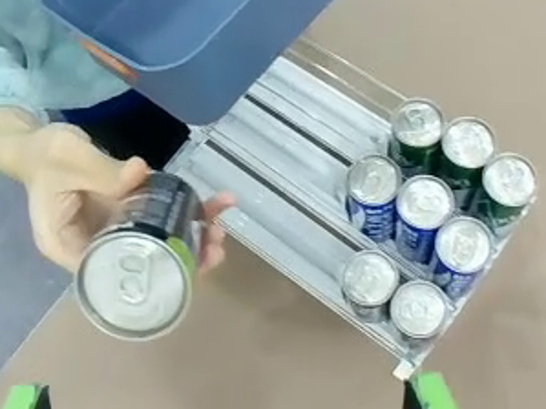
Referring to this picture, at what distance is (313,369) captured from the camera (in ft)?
2.29

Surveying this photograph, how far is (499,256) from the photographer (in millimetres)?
706

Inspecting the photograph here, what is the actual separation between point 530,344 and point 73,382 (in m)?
0.52

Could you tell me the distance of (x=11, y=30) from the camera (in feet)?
2.09

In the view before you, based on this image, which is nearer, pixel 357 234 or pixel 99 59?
pixel 99 59

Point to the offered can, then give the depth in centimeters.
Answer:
(139, 274), 28.0 centimeters

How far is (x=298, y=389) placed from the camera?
0.69m

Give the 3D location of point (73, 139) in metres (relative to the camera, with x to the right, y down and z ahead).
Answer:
(-0.119, -0.039, 0.382)

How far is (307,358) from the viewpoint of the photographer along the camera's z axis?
704mm

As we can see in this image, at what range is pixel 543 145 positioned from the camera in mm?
737

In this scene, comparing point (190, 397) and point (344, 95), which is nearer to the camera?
point (190, 397)

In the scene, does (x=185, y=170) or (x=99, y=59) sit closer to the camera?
(x=99, y=59)

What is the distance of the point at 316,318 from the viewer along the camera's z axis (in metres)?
0.72

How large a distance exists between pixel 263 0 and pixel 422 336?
32.1 cm

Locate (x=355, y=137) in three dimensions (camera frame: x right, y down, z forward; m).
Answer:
(0.097, -0.078, 0.771)

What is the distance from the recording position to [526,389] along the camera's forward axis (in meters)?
0.66

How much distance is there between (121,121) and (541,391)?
0.66 metres

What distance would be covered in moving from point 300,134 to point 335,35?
0.483 feet
